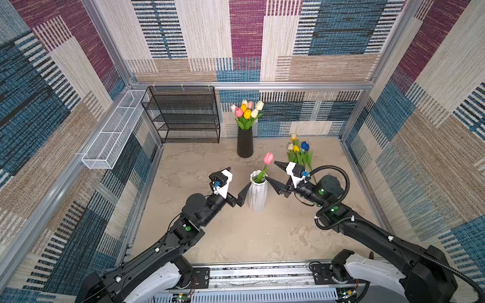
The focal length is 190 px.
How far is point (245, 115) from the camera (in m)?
0.915
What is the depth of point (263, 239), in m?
0.843
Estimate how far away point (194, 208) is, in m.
0.521
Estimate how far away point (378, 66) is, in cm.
91.4
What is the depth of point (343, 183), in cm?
103.3
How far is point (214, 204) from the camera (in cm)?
60.7
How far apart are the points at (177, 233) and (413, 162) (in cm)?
91.0
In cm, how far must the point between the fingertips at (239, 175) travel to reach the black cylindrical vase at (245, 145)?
45.6
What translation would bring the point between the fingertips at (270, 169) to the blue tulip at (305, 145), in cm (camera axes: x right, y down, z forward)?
26.6, -11.1, 45.2
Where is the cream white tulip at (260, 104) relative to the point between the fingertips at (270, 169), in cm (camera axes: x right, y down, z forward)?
-1.7, -29.9, 24.8
